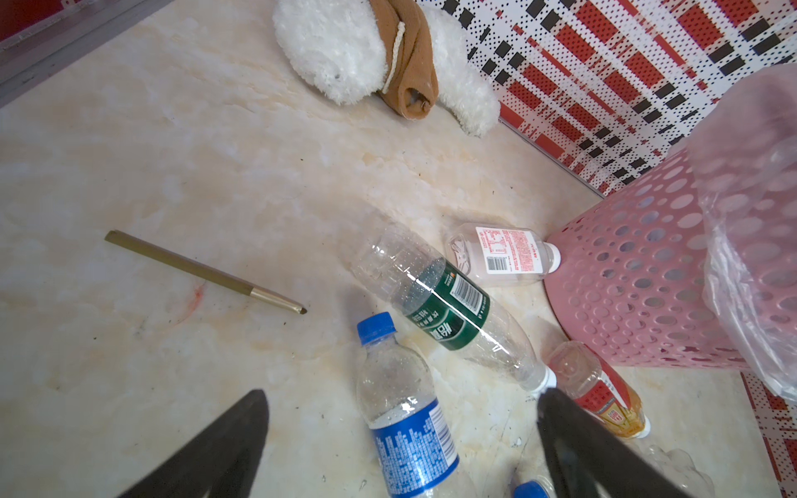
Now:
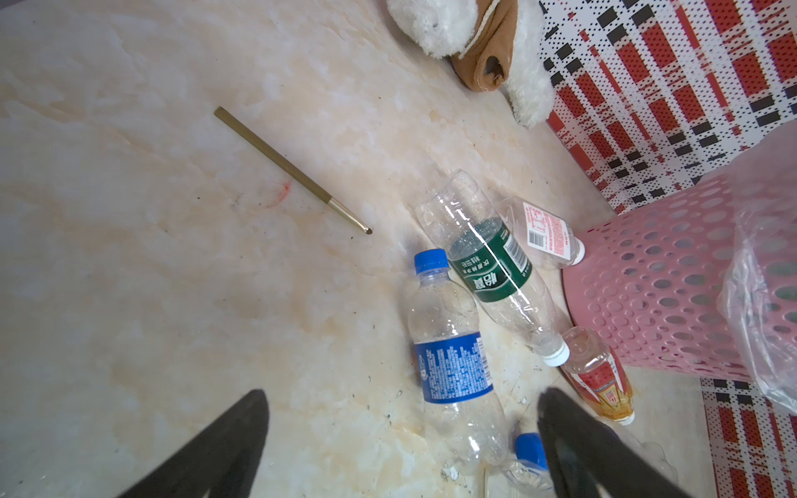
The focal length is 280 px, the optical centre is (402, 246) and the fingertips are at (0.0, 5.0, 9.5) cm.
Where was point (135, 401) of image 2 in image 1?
out of view
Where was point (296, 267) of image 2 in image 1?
[220, 378]
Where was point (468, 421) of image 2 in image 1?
out of view
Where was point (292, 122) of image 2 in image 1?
[201, 218]
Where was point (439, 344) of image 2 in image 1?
[388, 430]
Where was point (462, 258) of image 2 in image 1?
[412, 313]
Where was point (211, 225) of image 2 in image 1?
[112, 364]
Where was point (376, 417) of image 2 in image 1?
out of view
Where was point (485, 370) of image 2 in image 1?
[444, 446]
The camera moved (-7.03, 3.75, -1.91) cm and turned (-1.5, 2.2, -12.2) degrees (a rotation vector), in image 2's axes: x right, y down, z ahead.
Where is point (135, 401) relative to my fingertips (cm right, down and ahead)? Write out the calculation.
Same point in image 1: out of view, so can't triangulate
Depth ≈ 15.0 cm
Right of the camera ≈ -14.3 cm
Down from the camera ≈ 7.8 cm
Offset = (right, down, depth) - fingertips = (-14.3, 7.8, 15.0) - (0.0, 5.0, 9.5) = (-14.3, 2.8, 5.5) cm
Between the fingers? no
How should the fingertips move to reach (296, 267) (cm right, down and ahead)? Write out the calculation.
Same point in image 1: (220, 378)
Lens distortion: small
Corrected for the turn = (220, 378) rotated by (1.5, -2.2, 12.2) degrees = (183, 330)
Disparity in x = 183 - 296 = -113 px
Pixels from centre = 183 - 402 = -219 px
Depth = (focal length * move right - pixels from centre * move ahead) / disparity = (280 * (-7.03) - (-219) * (-1.91)) / (-113) = (-1968.4 - 418.29) / (-113) = -2386.69 / (-113) = 21.1 cm
Right of the camera = (x - centre x) * depth / focal length = (296 - 402) * 21.1 / 280 = -8.0 cm
Down from the camera = (y - centre y) * depth / focal length = (267 - 246) * 21.1 / 280 = 1.6 cm
Offset = (right, down, depth) - fingertips = (-8.0, 1.6, 21.1) - (0.0, 5.0, 9.5) = (-8.0, -3.4, 11.6) cm
Between the fingers? no
